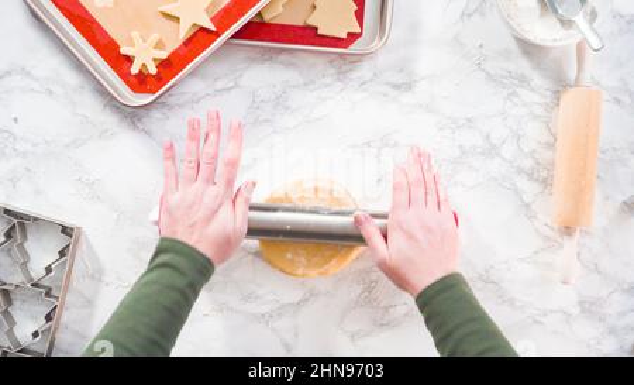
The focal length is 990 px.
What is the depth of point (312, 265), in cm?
118.3
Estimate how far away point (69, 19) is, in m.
1.189
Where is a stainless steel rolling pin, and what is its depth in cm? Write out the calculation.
Position in the image: (305, 223)
Edges: (150, 217), (386, 226)
Size in pixels = √((386 - 150)² + (226 - 217)²) = 236 px
Actual size ≈ 27.5 cm
Depth = focal length × actual size / size in pixels = 990 × 27.5 / 236 = 115.4 cm
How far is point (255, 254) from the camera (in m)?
1.228
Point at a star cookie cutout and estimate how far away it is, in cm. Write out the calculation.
Position in the image: (144, 52)
Edges: (133, 40), (157, 69)
Size in pixels = √((157 - 133)² + (69 - 40)²) = 38 px
Actual size ≈ 4.6 cm
Depth = focal length × actual size / size in pixels = 990 × 4.6 / 38 = 119.8 cm
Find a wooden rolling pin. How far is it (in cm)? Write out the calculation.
Position in the image: (575, 161)
Edges: (567, 282), (583, 43)
Size in pixels = √((583 - 567)² + (282 - 43)²) = 240 px
Actual size ≈ 28.9 cm
Depth = focal length × actual size / size in pixels = 990 × 28.9 / 240 = 119.2 cm
